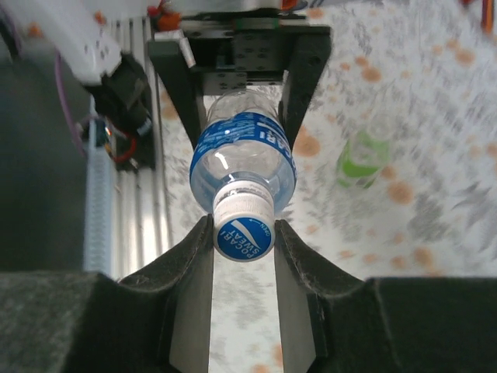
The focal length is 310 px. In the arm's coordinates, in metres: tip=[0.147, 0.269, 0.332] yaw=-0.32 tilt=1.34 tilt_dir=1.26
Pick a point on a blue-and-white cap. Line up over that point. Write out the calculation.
Blue-and-white cap: at (243, 231)
Spot straight below the gripper: (246, 224)
Error right in the picture ≈ 0.000 m
Error up in the picture ≈ -0.012 m
Picture right, in the arm's axes = (cos(yaw), sin(yaw)) = (cos(-0.32), sin(-0.32)) = (0.949, -0.315)
Picture up, in the arm's axes = (-sin(yaw), cos(yaw)) = (0.315, 0.949)
Move = error right × picture right + error up × picture up = 0.000 × (0.949, -0.315) + (-0.012) × (0.315, 0.949) = (-0.004, -0.011) m
Target = tip + move = (0.147, 0.269) + (-0.004, -0.011) = (0.143, 0.258) m
Distance to move = √((-0.004)² + (-0.011)²) = 0.012 m
Lined up before moving (within 0.02 m)? 0.012 < 0.02, so yes
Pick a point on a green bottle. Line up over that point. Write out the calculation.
Green bottle: at (361, 159)
Spot straight below the gripper: (246, 224)
Error right in the picture ≈ 0.148 m
Error up in the picture ≈ 0.170 m
Picture right, in the arm's axes = (cos(yaw), sin(yaw)) = (cos(-0.32), sin(-0.32)) = (0.949, -0.315)
Picture up, in the arm's axes = (-sin(yaw), cos(yaw)) = (0.315, 0.949)
Move = error right × picture right + error up × picture up = 0.148 × (0.949, -0.315) + 0.170 × (0.315, 0.949) = (0.194, 0.115) m
Target = tip + move = (0.147, 0.269) + (0.194, 0.115) = (0.341, 0.384) m
Distance to move = √(0.194² + 0.115²) = 0.226 m
Lined up before moving (within 0.02 m)? 0.226 ≥ 0.02, so no
